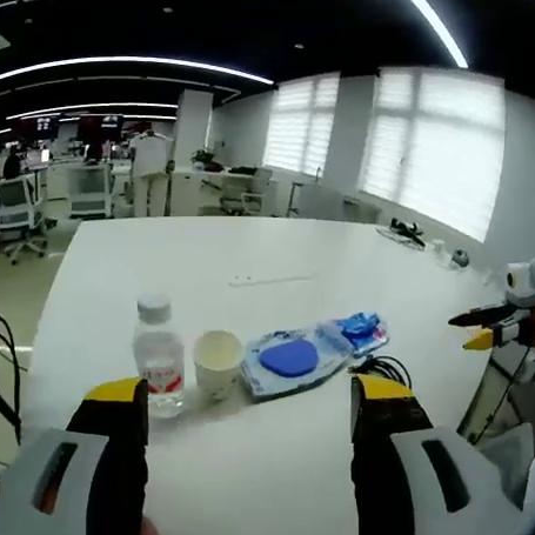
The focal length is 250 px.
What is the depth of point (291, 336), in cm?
45.7
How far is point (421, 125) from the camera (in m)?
1.939
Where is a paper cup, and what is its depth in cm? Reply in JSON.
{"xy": [219, 349], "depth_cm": 30.4}
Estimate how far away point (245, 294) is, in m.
0.585
